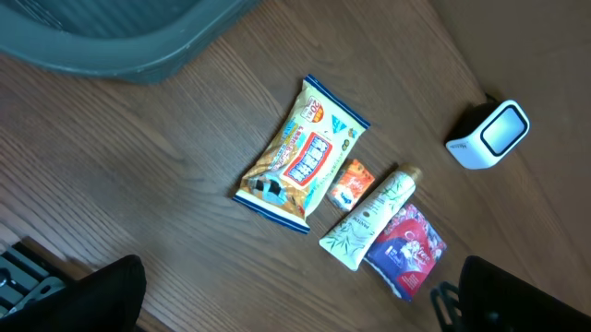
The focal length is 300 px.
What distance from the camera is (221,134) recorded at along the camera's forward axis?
0.442m

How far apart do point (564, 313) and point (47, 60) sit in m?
0.199

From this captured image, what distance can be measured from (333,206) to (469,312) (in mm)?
430

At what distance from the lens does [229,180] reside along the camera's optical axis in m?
0.448

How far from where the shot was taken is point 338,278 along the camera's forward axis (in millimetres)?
524

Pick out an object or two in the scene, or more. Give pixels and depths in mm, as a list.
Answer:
- snack bag [300,151]: 445 mm

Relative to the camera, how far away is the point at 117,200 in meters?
0.394

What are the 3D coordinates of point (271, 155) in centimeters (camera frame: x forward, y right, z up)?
(44.1, -3.7, 1.7)

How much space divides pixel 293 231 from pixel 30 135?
0.371 m

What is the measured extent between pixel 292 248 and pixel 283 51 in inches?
12.48

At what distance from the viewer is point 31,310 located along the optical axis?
0.204 ft

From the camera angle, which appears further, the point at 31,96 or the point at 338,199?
the point at 338,199

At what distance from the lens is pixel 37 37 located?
13.4cm

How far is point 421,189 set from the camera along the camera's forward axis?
58.7cm

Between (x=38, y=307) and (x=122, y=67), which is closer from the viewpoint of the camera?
(x=38, y=307)

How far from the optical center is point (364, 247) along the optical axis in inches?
18.54

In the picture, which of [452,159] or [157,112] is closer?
[157,112]

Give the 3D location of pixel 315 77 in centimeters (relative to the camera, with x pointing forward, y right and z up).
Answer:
(49.5, 3.0, 14.9)
